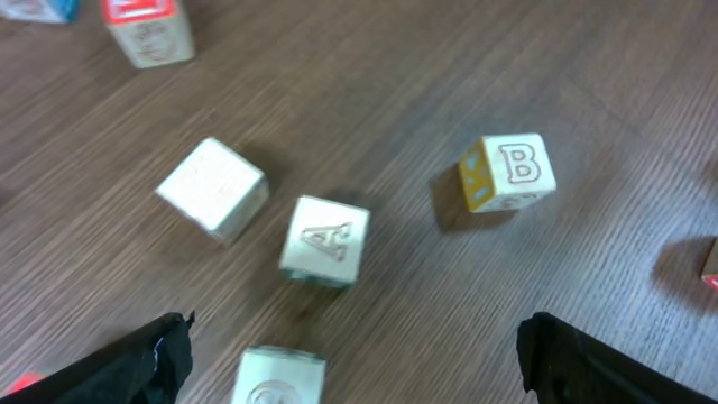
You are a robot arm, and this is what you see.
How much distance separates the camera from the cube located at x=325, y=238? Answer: 14.4 centimetres
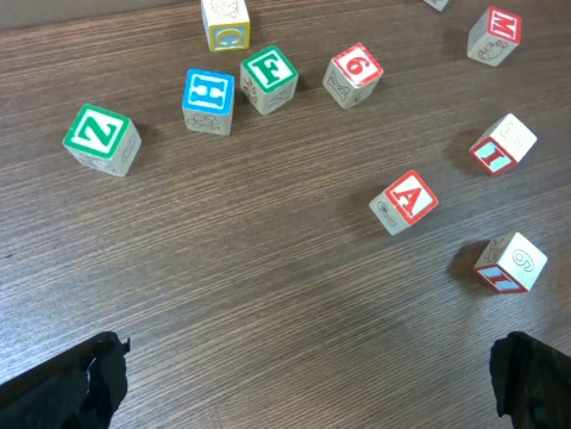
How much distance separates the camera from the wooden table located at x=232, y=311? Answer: 24.7 centimetres
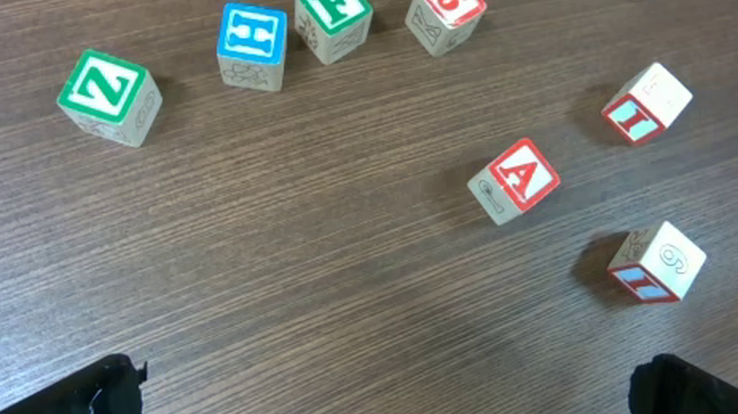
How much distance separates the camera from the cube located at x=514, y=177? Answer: 25.1 centimetres
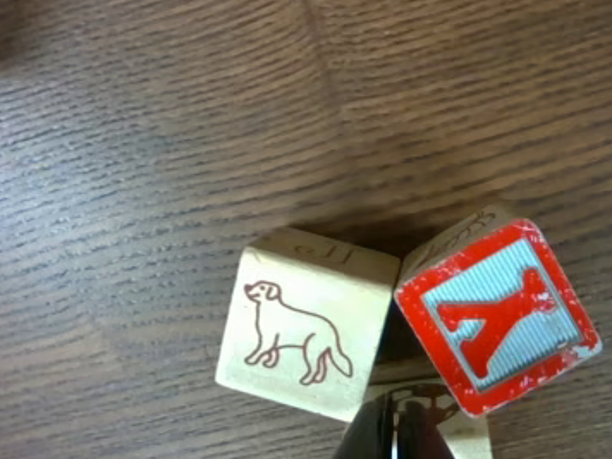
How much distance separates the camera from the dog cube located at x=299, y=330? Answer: 10.9 centimetres
